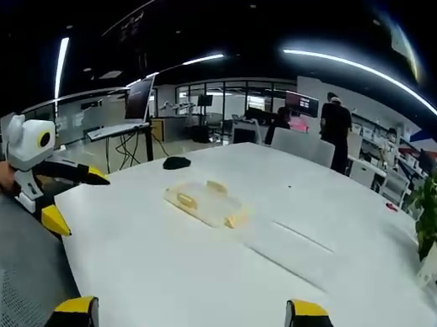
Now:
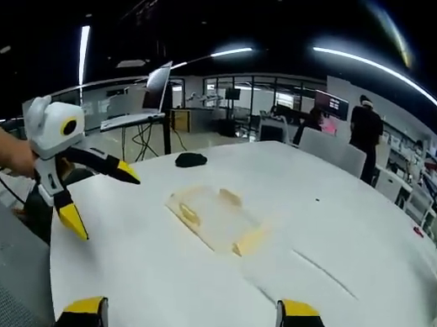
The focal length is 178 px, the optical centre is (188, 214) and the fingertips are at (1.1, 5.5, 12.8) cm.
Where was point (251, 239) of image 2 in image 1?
[238, 215]
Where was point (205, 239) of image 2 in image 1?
[201, 218]
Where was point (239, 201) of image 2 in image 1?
[225, 189]
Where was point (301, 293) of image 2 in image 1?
[289, 254]
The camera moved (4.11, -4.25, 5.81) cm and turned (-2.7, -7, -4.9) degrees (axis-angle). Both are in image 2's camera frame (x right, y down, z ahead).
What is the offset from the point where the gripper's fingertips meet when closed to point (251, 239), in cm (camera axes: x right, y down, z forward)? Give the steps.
Same point in image 1: (238, 215)
Lens distortion: small
With the camera's turn undone = (238, 215) rotated by (2.7, 7, 4.9) degrees = (262, 212)
Shift in y = 212 - 239 = -27 px
Pixels from centre = 212 - 214 = -2 px
Depth = (focal length * move down - pixels from centre * move ahead) / shift = (178 * (-4.25) - (-2) * 5.81) / (-27) = (-756.5 - (-11.62)) / (-27) = -744.88 / (-27) = 27.6 cm
Right of the camera: about 10.1 cm
Down from the camera: about 4.0 cm
From the fingertips = (right, down, depth) - fingertips = (10.1, 4.0, 27.6) - (1.1, 5.5, 12.8) = (9.0, -1.5, 14.8) cm
Between the fingers? no
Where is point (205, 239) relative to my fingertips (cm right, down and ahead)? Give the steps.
Same point in image 1: (201, 218)
Lens distortion: small
With the camera's turn undone = (201, 218) rotated by (2.7, 7, 4.9) degrees = (223, 212)
Shift in y = 212 - 239 = -27 px
Pixels from centre = 212 - 214 = -2 px
Depth = (focal length * move down - pixels from centre * move ahead) / shift = (178 * (-4.25) - (-2) * 5.81) / (-27) = (-756.5 - (-11.62)) / (-27) = -744.88 / (-27) = 27.6 cm
Right of the camera = (x - centre x) * depth / focal length = (205 - 188) * 27.6 / 178 = 2.6 cm
Down from the camera = (y - centre y) * depth / focal length = (239 - 214) * 27.6 / 178 = 3.9 cm
From the fingertips = (right, down, depth) - fingertips = (2.6, 3.9, 27.6) - (1.1, 5.5, 12.8) = (1.5, -1.6, 14.8) cm
Between the fingers? no
